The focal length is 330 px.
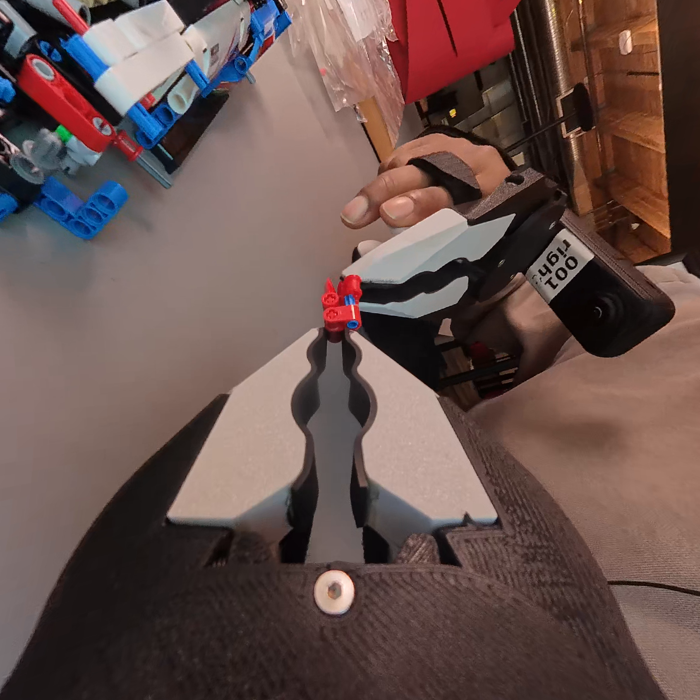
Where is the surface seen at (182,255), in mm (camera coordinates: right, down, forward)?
(-76, -42, 151)

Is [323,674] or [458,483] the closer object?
[323,674]

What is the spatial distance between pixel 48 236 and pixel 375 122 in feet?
1.899

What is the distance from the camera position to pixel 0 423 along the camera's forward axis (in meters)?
0.081

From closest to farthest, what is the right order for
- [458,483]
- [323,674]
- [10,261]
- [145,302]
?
1. [323,674]
2. [458,483]
3. [10,261]
4. [145,302]

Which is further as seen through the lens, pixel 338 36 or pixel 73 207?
pixel 338 36

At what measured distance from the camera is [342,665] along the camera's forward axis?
41 mm

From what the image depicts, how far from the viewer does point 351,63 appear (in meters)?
0.399

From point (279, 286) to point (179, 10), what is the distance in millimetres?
122

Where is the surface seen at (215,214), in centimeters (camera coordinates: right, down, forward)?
(-7.2, -7.2, 18.0)

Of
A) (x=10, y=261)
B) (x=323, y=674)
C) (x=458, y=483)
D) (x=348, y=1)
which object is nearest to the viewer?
(x=323, y=674)

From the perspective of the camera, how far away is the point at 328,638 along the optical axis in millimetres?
43

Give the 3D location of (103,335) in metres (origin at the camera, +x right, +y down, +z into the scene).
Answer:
(-0.083, -0.004, 0.109)

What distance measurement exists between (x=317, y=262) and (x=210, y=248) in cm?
11.3

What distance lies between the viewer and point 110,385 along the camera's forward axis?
0.348ft

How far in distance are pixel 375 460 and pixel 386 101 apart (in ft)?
1.631

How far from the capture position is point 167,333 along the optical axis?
5.17 inches

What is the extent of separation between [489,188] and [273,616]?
224 millimetres

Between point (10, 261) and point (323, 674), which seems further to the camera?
point (10, 261)

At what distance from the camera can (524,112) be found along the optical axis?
529.3 cm

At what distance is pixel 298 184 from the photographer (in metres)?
0.283

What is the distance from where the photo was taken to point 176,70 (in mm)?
113

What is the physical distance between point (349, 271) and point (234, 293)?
0.064 meters
